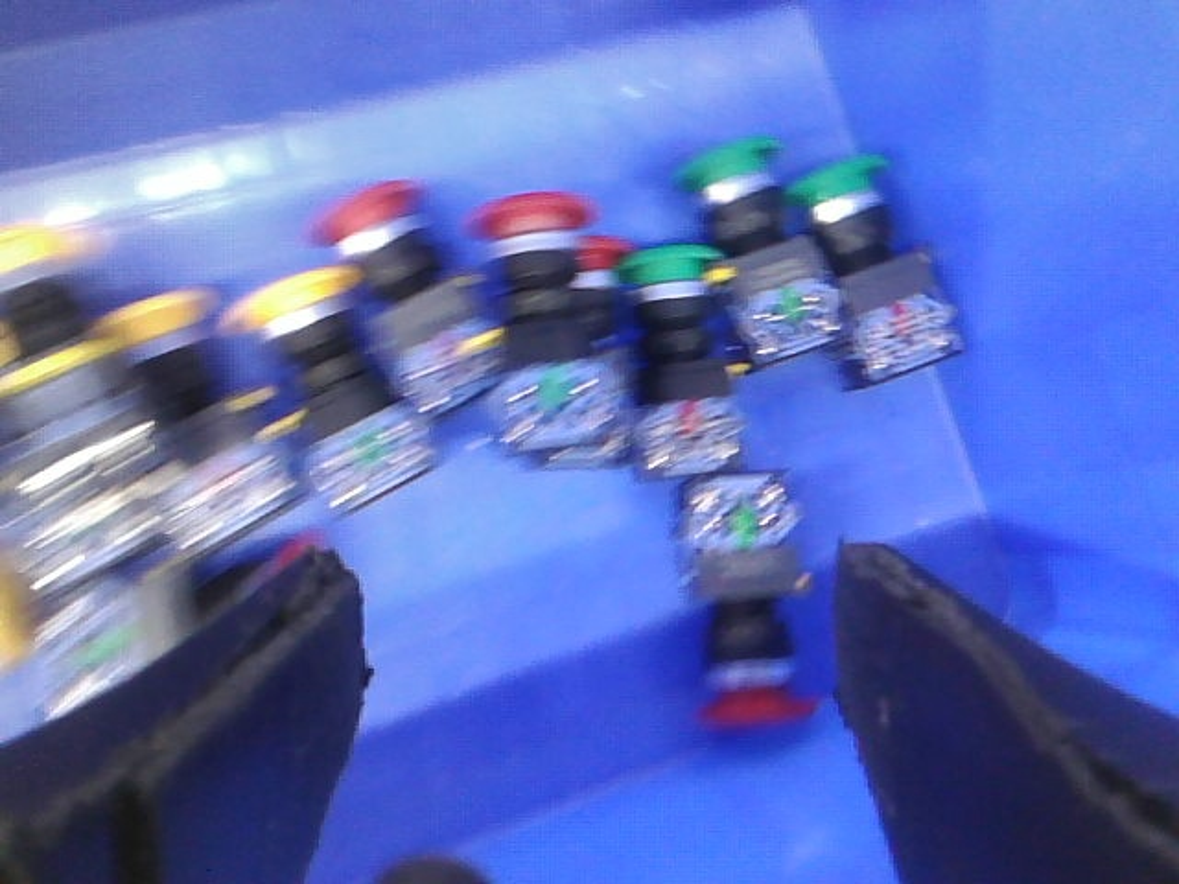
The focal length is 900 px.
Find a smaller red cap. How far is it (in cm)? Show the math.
Position in the image: (387, 201)
Edges: (309, 232), (420, 188)
Span in pixels = sqrt((420 - 309)**2 + (232 - 188)**2) = 119 px
Actual span ~ 3.9 cm
Distance from the camera = focal length * actual span / span in pixels = 900 * 3.9 / 119 = 29.5 cm
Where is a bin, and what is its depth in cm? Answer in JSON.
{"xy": [535, 746], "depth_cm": 29.8}
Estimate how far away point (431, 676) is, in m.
0.299
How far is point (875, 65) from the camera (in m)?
0.324
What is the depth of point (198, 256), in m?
0.310
